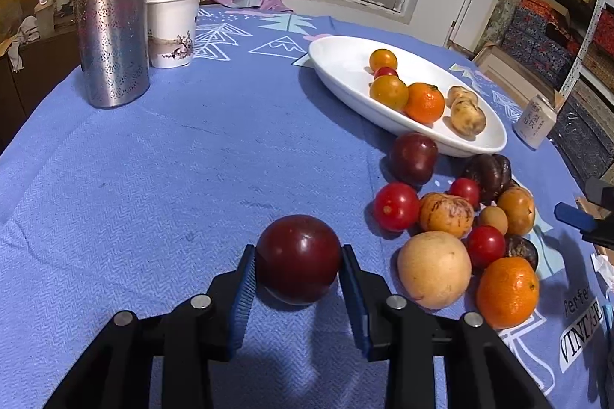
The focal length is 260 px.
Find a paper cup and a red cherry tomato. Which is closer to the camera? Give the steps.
Paper cup: pixel (172, 15), depth: about 20.6 cm
Red cherry tomato: pixel (395, 204), depth: about 14.6 cm
Comparison: 14.6 < 20.6
Closer to the camera: red cherry tomato
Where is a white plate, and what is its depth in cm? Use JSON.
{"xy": [340, 59], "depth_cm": 30.7}
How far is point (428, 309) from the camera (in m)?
0.126
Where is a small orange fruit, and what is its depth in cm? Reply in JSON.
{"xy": [424, 107], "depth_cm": 22.5}
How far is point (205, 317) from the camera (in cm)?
7.2
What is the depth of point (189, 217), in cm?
13.9
